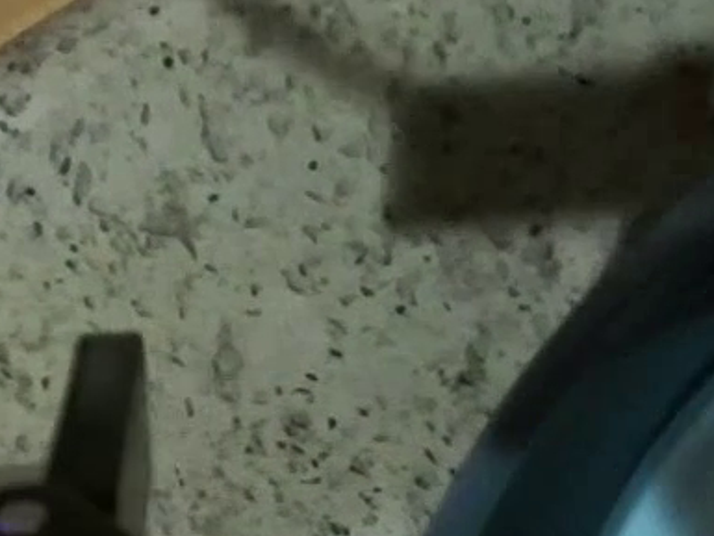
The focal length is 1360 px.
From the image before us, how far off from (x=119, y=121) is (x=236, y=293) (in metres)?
0.040

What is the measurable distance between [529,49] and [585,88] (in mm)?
14

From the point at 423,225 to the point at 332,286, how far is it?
2.1 centimetres

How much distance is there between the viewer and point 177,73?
0.242 m

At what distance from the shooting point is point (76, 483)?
122 millimetres

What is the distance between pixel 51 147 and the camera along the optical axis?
23.8cm

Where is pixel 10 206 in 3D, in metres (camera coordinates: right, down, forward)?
(-0.062, -0.011, 0.238)

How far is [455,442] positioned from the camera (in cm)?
27.9

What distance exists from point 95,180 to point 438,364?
7.8cm

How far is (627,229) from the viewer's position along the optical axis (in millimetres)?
278

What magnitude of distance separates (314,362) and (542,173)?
0.190ft

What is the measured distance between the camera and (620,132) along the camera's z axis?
10.70 inches

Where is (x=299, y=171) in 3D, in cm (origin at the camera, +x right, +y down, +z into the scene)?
(-1.1, -1.8, 25.3)

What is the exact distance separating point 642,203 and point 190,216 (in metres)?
0.092

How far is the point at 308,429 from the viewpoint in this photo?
0.878 feet

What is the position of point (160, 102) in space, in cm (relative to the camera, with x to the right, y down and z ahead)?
(-3.6, -3.0, 24.2)

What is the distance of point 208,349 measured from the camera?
25.7 cm

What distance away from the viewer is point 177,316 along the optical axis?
253 mm
